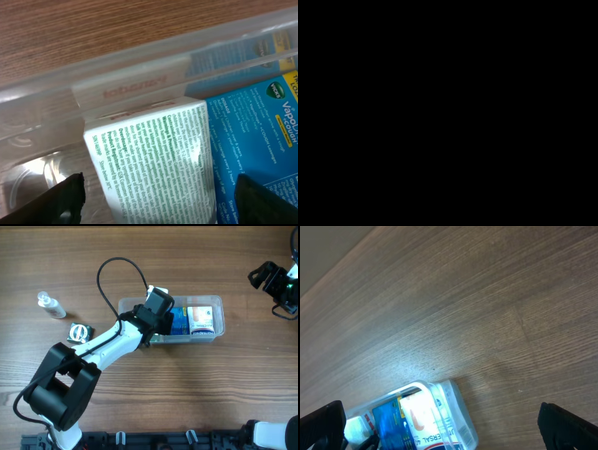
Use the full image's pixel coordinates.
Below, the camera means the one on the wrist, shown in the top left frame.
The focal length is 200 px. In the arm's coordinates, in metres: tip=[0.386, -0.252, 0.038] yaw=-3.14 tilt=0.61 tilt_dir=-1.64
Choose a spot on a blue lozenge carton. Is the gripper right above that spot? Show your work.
Blue lozenge carton: pixel (267, 143)
Going straight down, the gripper lands at: (156, 170)
Error right in the picture ≈ 0.059 m
Error up in the picture ≈ 0.020 m
Picture right, in the arm's axes = (cos(yaw), sin(yaw)) = (cos(-3.14), sin(-3.14)) = (-1.000, -0.002)
Picture up, in the arm's axes = (-sin(yaw), cos(yaw)) = (0.002, -1.000)
Move = error right × picture right + error up × picture up = 0.059 × (-1.000, -0.002) + 0.020 × (0.002, -1.000) = (-0.059, -0.020) m
Goal = tip + move = (0.386, -0.252) + (-0.059, -0.020) = (0.327, -0.272) m
Length of the move = √((-0.059)² + (-0.020)²) = 0.062 m
Lined up (within 0.02 m)? 0.062 ≥ 0.02, so no
